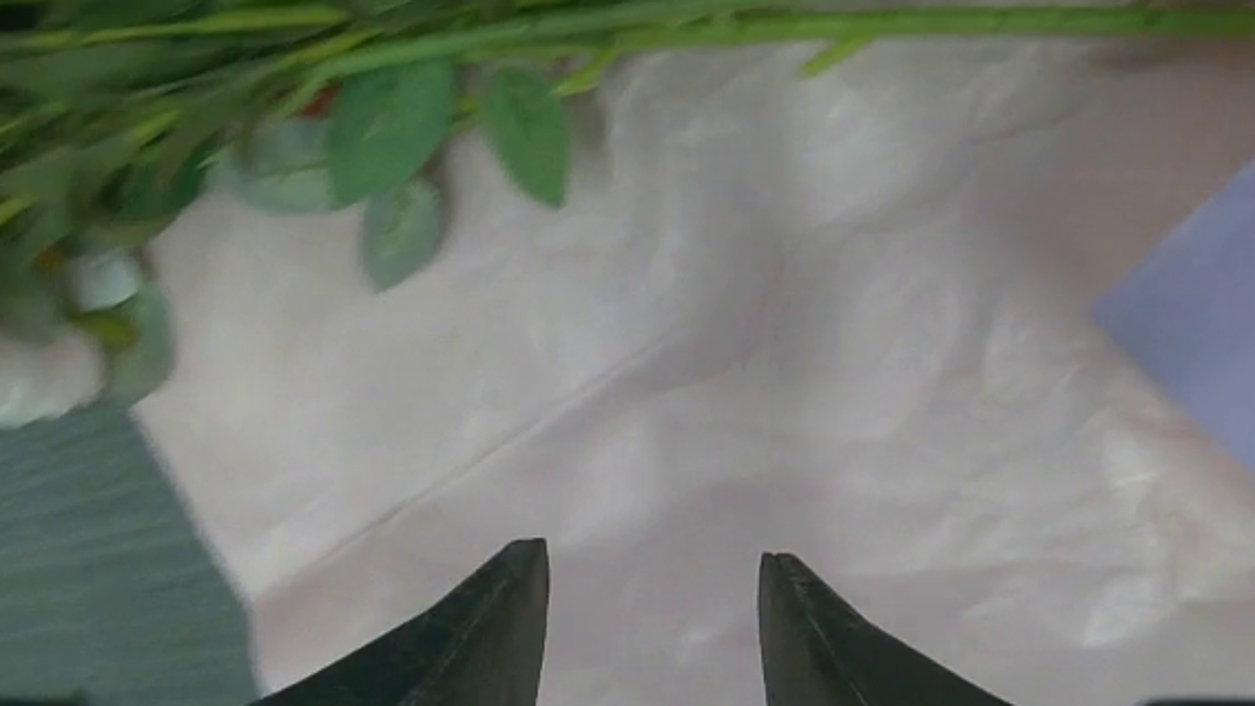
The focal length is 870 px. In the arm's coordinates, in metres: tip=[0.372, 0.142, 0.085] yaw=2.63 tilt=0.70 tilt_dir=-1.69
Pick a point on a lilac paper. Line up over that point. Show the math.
Lilac paper: at (1216, 304)
Spot straight below the gripper: (737, 483)
Gap right in the picture ≈ 0.080 m
Gap up in the picture ≈ 0.048 m
Picture right, in the arm's axes = (cos(yaw), sin(yaw)) = (cos(2.63), sin(2.63)) = (-0.872, 0.490)
Picture up, in the arm's axes = (-sin(yaw), cos(yaw)) = (-0.490, -0.872)
Move = gap right × picture right + gap up × picture up = 0.080 × (-0.872, 0.490) + 0.048 × (-0.490, -0.872) = (-0.093, -0.003) m
New position = tip + move = (0.372, 0.142) + (-0.093, -0.003) = (0.279, 0.139) m
Distance to move = √((-0.093)² + (-0.003)²) = 0.093 m
Lined up to begin with (within 0.02 m)? 0.093 ≥ 0.02, so no
